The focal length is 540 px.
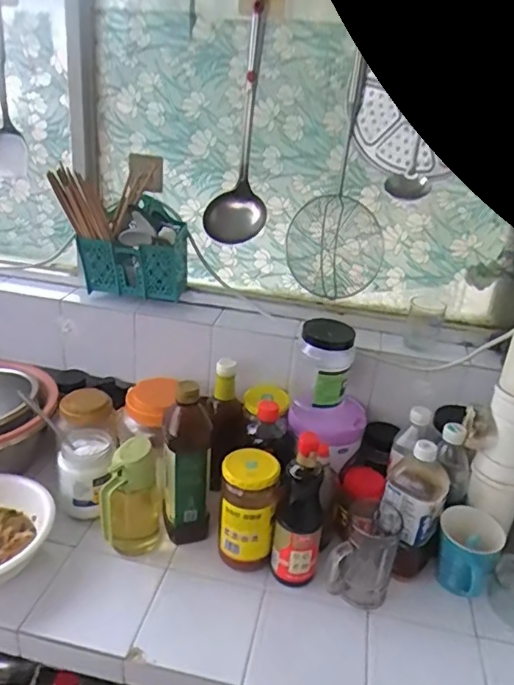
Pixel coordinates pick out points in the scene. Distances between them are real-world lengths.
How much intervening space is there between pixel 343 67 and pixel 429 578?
0.82 metres

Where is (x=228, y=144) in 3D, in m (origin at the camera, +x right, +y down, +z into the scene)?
(-0.050, -0.348, 0.952)

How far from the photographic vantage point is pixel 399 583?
2.753ft

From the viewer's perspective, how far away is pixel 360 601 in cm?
77.7

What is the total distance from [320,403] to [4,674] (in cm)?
84.3

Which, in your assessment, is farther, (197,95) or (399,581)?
(197,95)

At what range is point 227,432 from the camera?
946mm

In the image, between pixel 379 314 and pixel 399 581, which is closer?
pixel 399 581

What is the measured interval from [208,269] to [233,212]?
15.3 centimetres

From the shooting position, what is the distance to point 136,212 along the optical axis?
37.50 inches

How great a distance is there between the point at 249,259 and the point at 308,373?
0.26m

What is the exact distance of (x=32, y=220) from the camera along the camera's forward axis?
3.529 ft

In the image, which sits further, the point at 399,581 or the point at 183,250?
the point at 183,250

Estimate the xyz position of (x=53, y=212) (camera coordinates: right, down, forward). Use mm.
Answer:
(-399, -255, 1061)

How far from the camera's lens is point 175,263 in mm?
981

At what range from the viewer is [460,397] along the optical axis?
3.061 feet

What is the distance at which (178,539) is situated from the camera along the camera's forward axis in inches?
34.25

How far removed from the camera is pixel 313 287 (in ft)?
3.27

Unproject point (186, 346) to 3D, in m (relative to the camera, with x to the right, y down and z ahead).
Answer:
(-0.140, 0.008, 1.080)

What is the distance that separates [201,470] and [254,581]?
188 millimetres

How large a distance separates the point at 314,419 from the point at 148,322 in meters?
0.36
